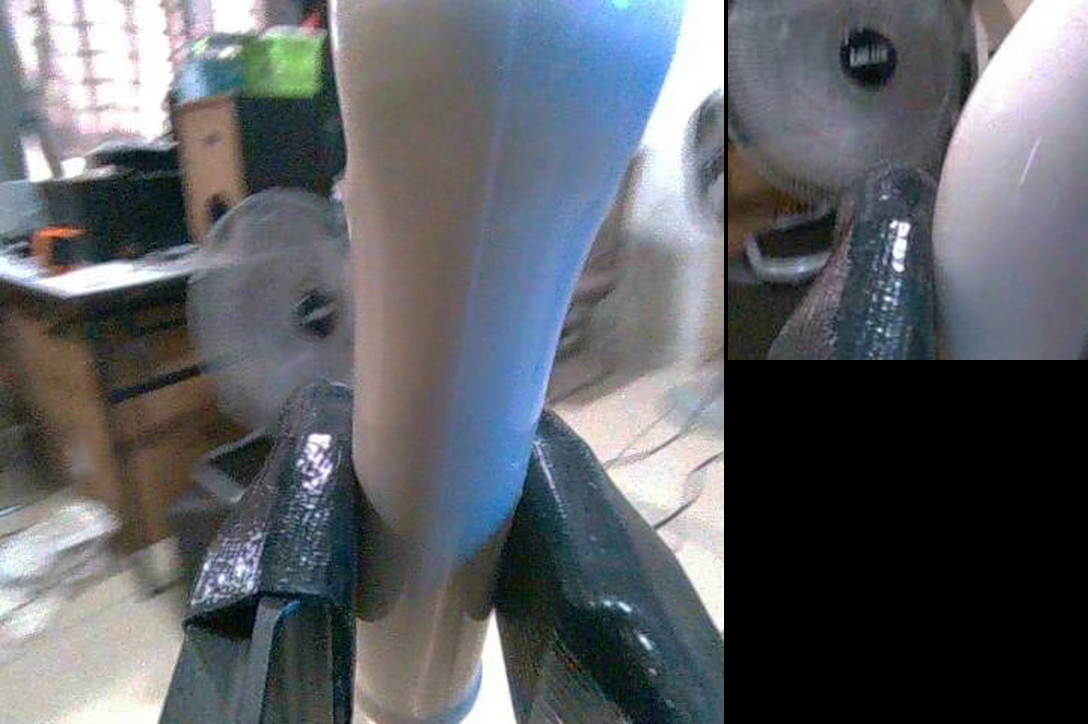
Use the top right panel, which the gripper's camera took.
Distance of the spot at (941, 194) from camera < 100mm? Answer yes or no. Yes
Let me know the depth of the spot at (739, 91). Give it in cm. 93.5cm
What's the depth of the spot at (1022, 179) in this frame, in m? 0.062m
